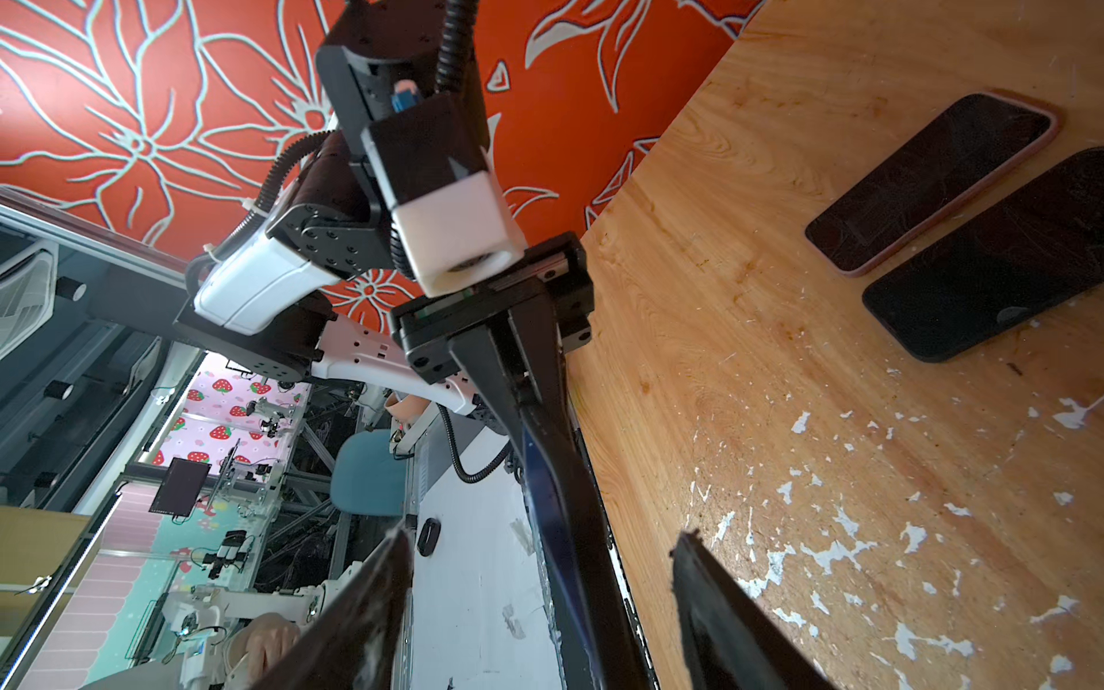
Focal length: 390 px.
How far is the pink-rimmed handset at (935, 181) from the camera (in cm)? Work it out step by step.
Actual span ~ 7.3 cm
Opposite edges: (906, 142), (956, 210)
Span in the image = sqrt((956 - 906)**2 + (210 - 142)**2) = 84 px
Depth = focal length * actual span / span in the image = 390 * 7.3 / 84 = 33.9 cm
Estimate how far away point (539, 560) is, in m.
0.52
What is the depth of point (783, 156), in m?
0.44
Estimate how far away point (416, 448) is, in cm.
101.1
